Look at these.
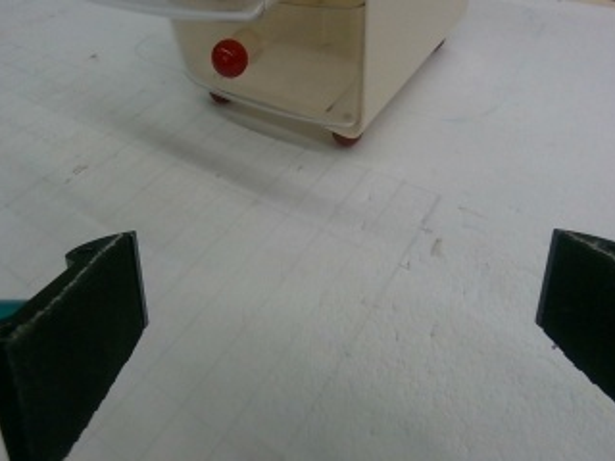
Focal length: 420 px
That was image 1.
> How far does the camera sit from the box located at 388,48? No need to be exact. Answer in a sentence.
Judging by eye, the box located at 388,48 is 20 cm from the camera.
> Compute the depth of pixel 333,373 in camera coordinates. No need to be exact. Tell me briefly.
Pixel 333,373 appears at a camera distance of 15 cm.
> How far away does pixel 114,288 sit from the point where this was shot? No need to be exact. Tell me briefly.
Pixel 114,288 appears at a camera distance of 8 cm.
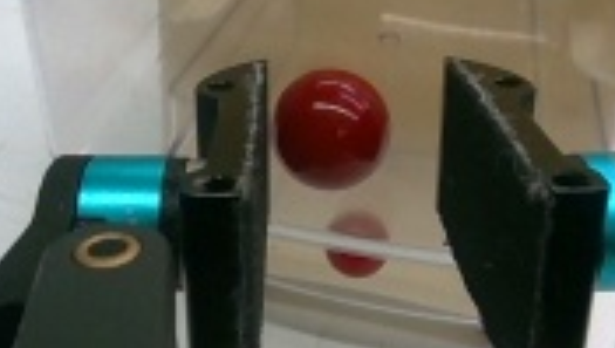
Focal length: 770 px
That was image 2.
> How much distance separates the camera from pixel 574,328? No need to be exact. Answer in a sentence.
The estimated depth of pixel 574,328 from the camera is 8 cm.
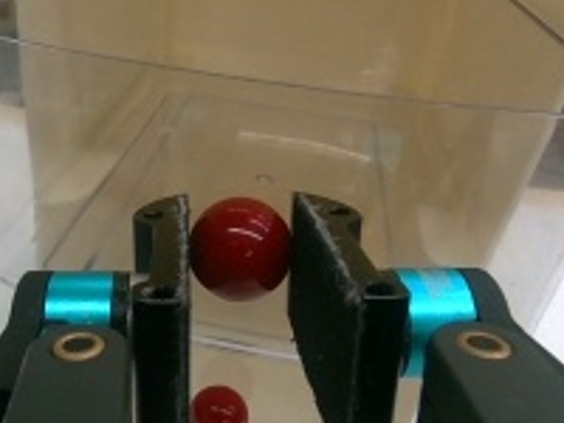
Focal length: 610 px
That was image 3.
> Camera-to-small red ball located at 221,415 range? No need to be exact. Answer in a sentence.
The estimated depth of the small red ball located at 221,415 from the camera is 17 cm.
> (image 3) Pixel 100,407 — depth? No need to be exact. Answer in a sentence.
Judging by eye, pixel 100,407 is 6 cm from the camera.
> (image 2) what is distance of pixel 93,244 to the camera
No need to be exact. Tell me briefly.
The z-distance from the camera to pixel 93,244 is 7 cm.
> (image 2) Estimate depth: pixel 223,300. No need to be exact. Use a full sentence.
The distance between the camera and pixel 223,300 comes out to 8 cm.
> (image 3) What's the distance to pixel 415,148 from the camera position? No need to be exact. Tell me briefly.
Measured from the camera, pixel 415,148 is 12 cm away.
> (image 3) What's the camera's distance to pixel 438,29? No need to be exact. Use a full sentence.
The distance between the camera and pixel 438,29 comes out to 27 cm.
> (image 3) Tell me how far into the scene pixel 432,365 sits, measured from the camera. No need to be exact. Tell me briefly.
The distance from the camera to pixel 432,365 is 7 cm.
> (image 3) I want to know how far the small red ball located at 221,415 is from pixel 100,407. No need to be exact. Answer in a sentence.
distance from the small red ball located at 221,415 to pixel 100,407 is roughly 12 cm
